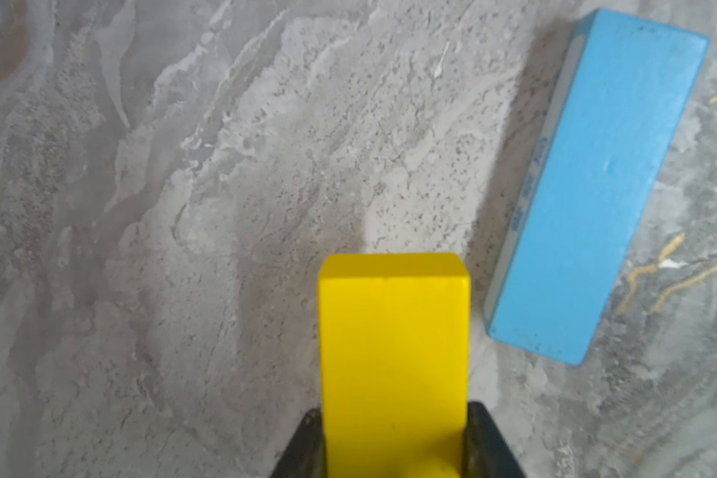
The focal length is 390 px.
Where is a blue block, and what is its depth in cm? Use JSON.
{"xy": [633, 63], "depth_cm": 9.7}
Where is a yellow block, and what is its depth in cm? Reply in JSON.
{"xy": [394, 302], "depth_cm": 7.4}
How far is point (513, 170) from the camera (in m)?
0.119
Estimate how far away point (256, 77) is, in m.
0.121
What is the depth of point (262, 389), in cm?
14.2
